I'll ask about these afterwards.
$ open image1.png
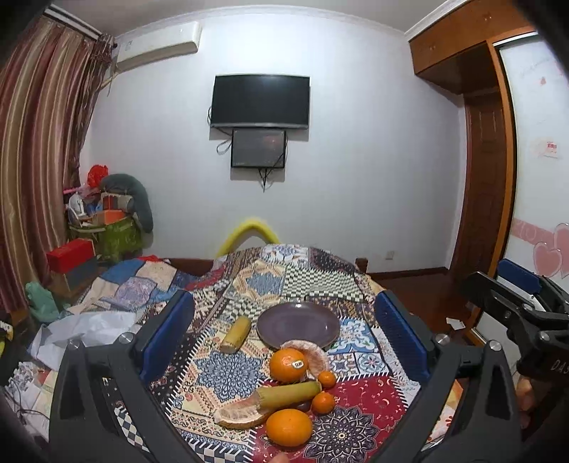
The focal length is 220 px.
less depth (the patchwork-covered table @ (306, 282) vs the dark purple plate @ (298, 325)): The dark purple plate
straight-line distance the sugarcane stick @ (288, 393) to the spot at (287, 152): 1.6 meters
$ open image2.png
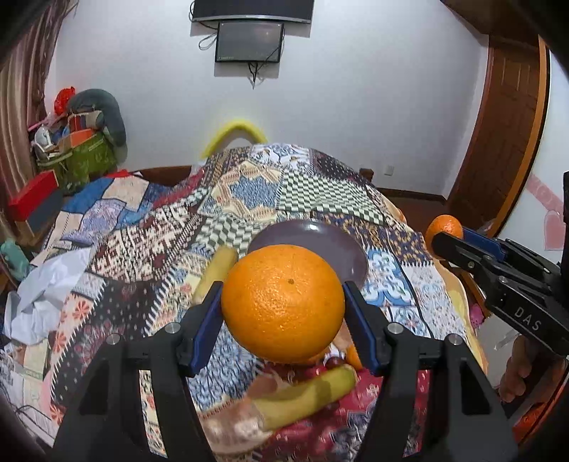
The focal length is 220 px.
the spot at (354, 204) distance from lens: 0.5 meters
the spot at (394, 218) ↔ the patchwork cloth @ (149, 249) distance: 0.6 meters
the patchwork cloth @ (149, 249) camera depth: 0.3 meters
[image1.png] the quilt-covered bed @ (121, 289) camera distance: 0.8 meters
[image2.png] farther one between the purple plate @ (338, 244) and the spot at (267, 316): The purple plate @ (338, 244)
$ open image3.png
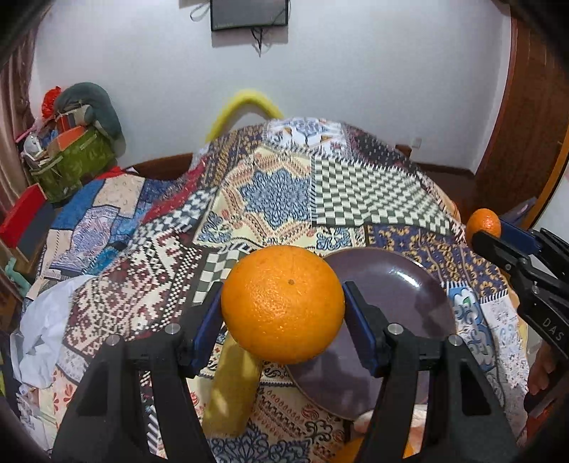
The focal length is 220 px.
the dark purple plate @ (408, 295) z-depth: 0.2 meters
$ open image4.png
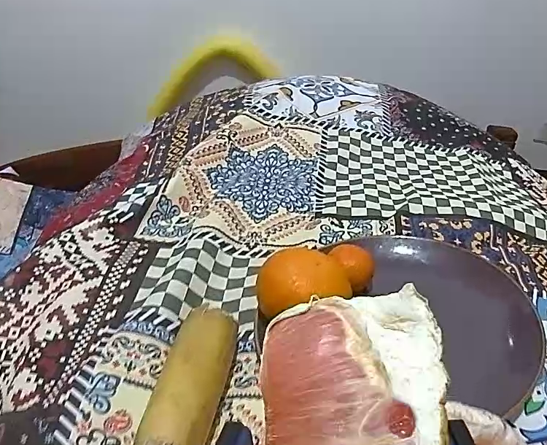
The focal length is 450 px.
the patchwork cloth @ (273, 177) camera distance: 0.5 meters
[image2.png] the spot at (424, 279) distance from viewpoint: 0.3 meters
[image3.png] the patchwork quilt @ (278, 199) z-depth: 0.4 meters
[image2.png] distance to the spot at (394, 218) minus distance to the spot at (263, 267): 0.4 meters
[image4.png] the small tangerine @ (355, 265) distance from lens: 0.3 meters
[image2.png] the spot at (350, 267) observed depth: 0.3 meters
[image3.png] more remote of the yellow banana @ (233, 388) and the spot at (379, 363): The yellow banana @ (233, 388)
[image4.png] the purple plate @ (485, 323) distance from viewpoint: 0.3 meters
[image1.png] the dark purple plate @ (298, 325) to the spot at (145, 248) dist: 1.7 meters
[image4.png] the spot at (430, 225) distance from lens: 0.4 meters
